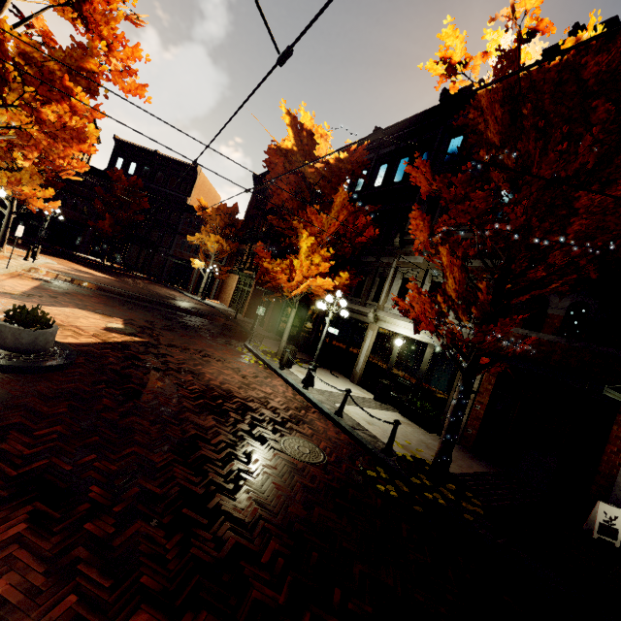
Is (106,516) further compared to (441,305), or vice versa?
(441,305)

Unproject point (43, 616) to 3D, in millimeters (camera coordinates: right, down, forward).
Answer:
(-2028, 2322, 2355)

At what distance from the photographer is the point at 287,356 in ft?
42.8

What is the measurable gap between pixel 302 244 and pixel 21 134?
912 cm

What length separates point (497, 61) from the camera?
6355 mm

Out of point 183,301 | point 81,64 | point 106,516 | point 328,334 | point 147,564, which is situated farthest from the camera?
point 183,301

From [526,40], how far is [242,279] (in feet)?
91.5

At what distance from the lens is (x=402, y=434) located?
377 inches

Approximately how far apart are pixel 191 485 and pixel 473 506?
552cm

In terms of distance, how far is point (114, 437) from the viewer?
480 cm

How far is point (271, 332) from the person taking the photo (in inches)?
933

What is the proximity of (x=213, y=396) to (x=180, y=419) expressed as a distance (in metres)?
1.73

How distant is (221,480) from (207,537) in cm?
109

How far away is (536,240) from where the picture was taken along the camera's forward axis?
5945 mm

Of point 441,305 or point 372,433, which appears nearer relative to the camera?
point 441,305

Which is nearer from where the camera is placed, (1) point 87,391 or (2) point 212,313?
(1) point 87,391

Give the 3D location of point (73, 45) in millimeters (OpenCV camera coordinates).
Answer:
(-6280, -7024, 8219)

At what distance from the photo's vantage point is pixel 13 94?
28.2ft

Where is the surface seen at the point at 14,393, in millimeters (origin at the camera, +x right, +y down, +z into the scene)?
(-4788, 1340, 5016)

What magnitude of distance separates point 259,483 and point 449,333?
4.67 meters

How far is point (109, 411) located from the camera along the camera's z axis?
17.9ft

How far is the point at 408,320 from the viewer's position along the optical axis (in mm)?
13016

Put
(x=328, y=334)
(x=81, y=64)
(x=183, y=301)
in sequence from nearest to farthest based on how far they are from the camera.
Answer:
1. (x=81, y=64)
2. (x=328, y=334)
3. (x=183, y=301)
